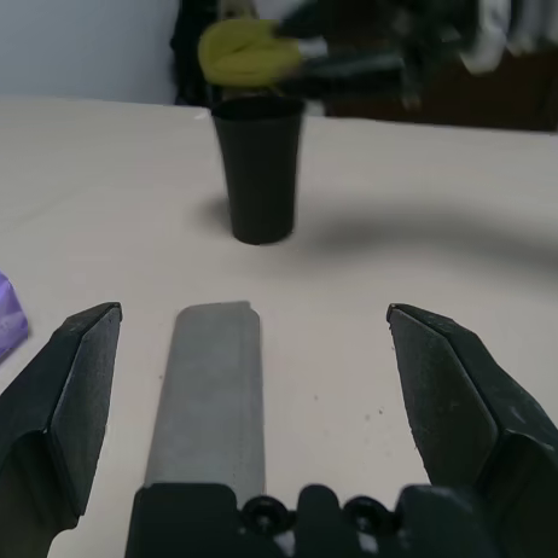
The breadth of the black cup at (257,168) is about 2.5 inches.
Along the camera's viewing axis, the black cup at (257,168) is 15.2 inches out.
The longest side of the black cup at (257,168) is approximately 5.2 inches.
